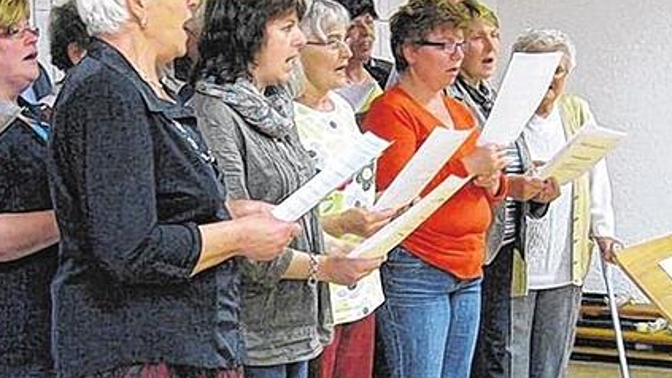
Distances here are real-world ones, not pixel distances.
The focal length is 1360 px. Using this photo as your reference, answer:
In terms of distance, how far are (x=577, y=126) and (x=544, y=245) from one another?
1.38 feet

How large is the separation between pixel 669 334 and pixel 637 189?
35.1 inches

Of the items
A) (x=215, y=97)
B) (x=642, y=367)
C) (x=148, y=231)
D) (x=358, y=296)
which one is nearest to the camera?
(x=148, y=231)

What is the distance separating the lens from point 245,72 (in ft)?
8.55

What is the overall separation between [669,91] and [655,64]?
14 centimetres

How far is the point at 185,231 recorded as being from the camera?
203cm

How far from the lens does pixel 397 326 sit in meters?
3.34

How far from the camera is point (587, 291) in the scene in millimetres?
6475

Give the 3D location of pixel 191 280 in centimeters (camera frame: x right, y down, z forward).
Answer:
(-22, 14, 209)

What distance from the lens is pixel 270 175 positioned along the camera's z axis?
257 cm

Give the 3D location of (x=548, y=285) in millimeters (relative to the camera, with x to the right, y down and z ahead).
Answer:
(640, 289, 4090)

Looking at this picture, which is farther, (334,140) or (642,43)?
(642,43)

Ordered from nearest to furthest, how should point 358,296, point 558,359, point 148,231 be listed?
point 148,231
point 358,296
point 558,359

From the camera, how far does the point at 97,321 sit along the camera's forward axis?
207cm

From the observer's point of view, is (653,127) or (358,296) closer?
(358,296)

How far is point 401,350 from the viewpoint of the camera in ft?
10.9

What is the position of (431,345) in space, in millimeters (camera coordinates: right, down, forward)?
(234, 384, 3337)

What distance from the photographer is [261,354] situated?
2.53 meters

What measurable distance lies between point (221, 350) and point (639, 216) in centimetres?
460

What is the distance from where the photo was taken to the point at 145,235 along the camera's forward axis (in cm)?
199

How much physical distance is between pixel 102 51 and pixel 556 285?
2.32 m

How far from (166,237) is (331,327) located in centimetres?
81

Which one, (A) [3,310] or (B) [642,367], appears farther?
(B) [642,367]
